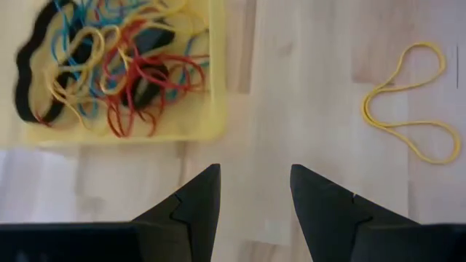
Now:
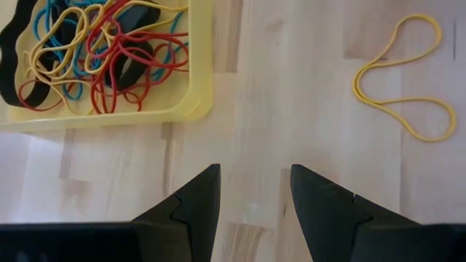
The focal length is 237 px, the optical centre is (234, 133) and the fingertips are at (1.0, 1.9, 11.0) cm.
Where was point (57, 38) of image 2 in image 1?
[74, 58]
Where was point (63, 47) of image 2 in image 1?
[80, 68]
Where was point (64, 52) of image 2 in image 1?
[80, 71]
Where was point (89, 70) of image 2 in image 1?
[106, 90]
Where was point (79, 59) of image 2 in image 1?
[94, 78]
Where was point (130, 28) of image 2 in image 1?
[146, 50]
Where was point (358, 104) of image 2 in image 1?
[366, 127]
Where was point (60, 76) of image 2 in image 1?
[75, 95]
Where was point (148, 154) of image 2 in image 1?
[162, 172]
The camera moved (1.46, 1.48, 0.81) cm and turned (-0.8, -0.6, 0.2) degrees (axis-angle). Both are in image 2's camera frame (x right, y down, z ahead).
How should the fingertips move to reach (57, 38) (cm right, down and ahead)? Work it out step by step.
In image 1: (74, 58)
Lens distortion: small
Corrected for the turn = (74, 58) rotated by (0.8, 0.6, -0.2) degrees = (77, 55)
Parallax in x = 77 - 57 = 20 px
Pixels from centre = 77 - 234 = -157 px
Depth = (focal length * move right - pixels from centre * move ahead) / parallax = (237 * 1.46 - (-157) * 0.81) / 20 = (346.02 - (-127.17)) / 20 = 473.19 / 20 = 23.7 cm
Right of the camera: about -18.0 cm
Down from the camera: about -9.6 cm
Offset = (right, down, depth) - fingertips = (-18.0, -9.6, 23.7) - (1.0, 1.9, 11.0) = (-19.0, -11.5, 12.7) cm
Between the fingers? no
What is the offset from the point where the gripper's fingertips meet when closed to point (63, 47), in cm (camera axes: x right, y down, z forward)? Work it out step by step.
In image 1: (80, 68)
Lens distortion: small
Corrected for the turn = (80, 68) rotated by (0.8, 0.6, -0.2) degrees = (83, 65)
Parallax in x = 83 - 63 = 20 px
Pixels from centre = 83 - 234 = -151 px
Depth = (focal length * move right - pixels from centre * move ahead) / parallax = (237 * 1.46 - (-151) * 0.81) / 20 = (346.02 - (-122.31)) / 20 = 468.33 / 20 = 23.4 cm
Right of the camera: about -17.2 cm
Down from the camera: about -8.6 cm
Offset = (right, down, depth) - fingertips = (-17.2, -8.6, 23.4) - (1.0, 1.9, 11.0) = (-18.2, -10.5, 12.4) cm
Between the fingers? no
